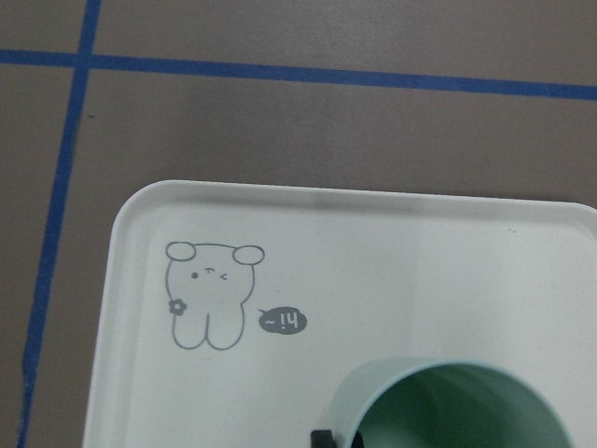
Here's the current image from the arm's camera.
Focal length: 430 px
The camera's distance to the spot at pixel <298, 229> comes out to 26.8 cm.
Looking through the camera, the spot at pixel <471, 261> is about 26.7 cm away.
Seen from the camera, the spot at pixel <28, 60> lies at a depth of 28.4 cm.
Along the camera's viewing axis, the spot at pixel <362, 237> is 26.8 cm out.
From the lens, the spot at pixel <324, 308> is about 26.1 cm away.
